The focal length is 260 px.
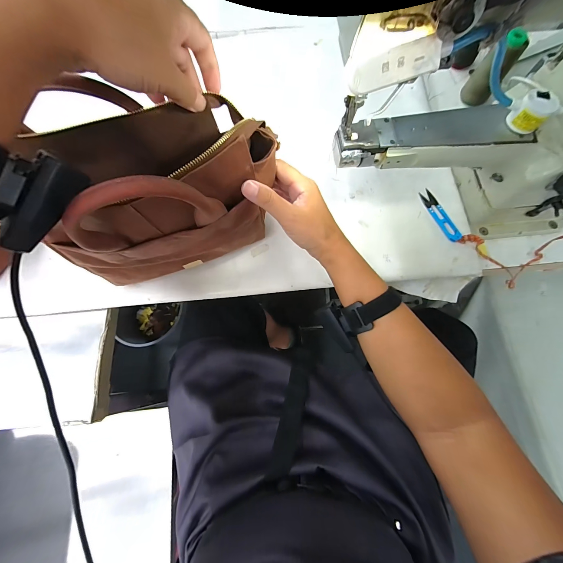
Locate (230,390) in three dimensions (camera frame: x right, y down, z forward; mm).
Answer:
(-95, 202, 486)

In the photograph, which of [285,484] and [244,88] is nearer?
[285,484]

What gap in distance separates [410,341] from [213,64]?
0.348 metres

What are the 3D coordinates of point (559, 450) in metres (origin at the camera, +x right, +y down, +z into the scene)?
(0.804, 0.488, 0.761)

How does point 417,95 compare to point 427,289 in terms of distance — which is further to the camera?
point 417,95

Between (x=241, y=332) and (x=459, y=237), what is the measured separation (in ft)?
1.502

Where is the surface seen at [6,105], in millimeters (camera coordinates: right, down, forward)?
(-154, -99, 148)

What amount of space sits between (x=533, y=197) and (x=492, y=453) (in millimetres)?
354

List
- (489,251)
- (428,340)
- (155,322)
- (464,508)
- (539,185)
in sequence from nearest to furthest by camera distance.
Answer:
(464,508) < (428,340) < (539,185) < (489,251) < (155,322)

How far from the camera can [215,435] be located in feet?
1.353

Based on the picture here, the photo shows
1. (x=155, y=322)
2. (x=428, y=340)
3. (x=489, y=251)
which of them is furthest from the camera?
(x=155, y=322)

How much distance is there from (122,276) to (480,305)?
0.785 m

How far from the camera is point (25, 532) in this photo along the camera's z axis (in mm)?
556

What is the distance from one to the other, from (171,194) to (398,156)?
28.1cm

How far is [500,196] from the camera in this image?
384mm

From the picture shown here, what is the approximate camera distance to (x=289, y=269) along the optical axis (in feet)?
1.382

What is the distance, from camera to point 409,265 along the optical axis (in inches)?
16.39

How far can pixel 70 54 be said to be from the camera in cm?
14.9

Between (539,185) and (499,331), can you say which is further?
(499,331)

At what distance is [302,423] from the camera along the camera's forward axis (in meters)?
0.430

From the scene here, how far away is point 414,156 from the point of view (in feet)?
1.085

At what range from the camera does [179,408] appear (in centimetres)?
48.2

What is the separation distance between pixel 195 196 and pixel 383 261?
31.4cm
